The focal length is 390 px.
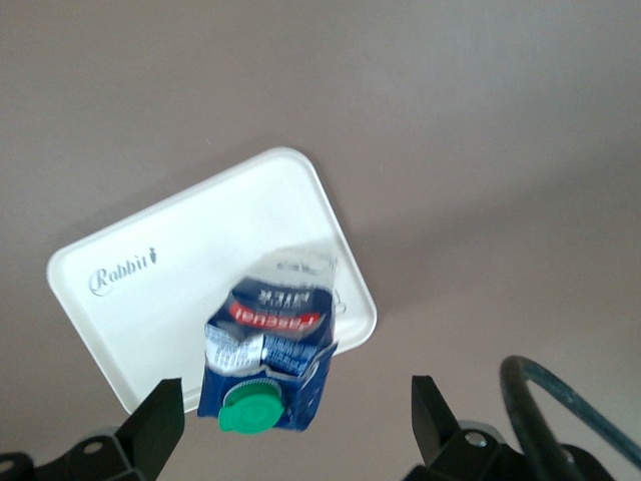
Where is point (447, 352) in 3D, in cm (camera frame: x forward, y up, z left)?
(41.7, -11.9, -13.4)

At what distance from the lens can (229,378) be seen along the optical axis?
210 mm

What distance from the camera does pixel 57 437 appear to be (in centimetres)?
44.6

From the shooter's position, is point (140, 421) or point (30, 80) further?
point (30, 80)

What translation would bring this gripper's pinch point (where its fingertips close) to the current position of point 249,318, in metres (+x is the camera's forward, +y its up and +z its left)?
(0.078, 0.012, 0.035)

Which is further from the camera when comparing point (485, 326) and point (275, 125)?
point (485, 326)

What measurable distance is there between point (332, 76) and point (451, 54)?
112mm

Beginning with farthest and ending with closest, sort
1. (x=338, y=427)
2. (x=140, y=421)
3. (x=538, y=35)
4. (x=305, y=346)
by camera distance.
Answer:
1. (x=338, y=427)
2. (x=538, y=35)
3. (x=305, y=346)
4. (x=140, y=421)

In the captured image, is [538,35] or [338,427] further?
[338,427]

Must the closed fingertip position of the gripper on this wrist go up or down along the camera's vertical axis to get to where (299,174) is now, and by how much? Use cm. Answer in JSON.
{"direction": "up", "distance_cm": 12.5}

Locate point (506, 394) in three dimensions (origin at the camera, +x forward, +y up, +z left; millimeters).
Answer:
(112, -44, -53)

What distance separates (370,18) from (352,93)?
0.221ft

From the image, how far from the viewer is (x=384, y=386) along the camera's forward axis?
427mm

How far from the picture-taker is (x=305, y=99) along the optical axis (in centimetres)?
36.7

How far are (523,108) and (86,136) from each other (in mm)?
423

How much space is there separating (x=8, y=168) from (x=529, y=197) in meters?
0.521

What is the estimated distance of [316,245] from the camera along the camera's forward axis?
388 mm

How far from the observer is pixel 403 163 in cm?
37.7

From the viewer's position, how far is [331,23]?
13.91 inches

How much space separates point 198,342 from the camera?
0.411 meters

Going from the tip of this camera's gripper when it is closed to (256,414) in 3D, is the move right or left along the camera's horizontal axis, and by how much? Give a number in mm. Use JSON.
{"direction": "left", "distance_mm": 25}

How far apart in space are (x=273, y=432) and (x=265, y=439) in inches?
0.52

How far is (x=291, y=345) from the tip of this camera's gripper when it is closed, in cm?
6.0

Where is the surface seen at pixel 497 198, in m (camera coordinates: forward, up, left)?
(0.382, 0.043, -0.172)

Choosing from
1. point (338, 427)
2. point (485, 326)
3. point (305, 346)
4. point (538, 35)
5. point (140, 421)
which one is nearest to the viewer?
point (140, 421)

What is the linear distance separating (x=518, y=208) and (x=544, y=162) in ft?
0.163

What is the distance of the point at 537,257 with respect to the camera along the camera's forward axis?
1.288 ft
